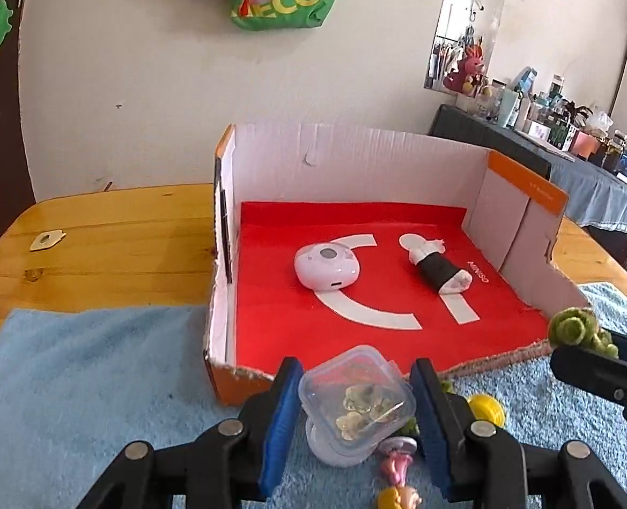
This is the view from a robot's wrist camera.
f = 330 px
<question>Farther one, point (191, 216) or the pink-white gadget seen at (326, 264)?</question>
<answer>point (191, 216)</answer>
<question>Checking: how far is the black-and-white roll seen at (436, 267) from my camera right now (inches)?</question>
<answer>10.9in</answer>
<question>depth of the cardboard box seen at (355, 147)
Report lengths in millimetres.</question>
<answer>314mm</answer>
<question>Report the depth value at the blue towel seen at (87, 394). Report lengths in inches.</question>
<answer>6.6in</answer>
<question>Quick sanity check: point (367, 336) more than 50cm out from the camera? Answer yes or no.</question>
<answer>no</answer>
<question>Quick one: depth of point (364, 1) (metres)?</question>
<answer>0.965m</answer>
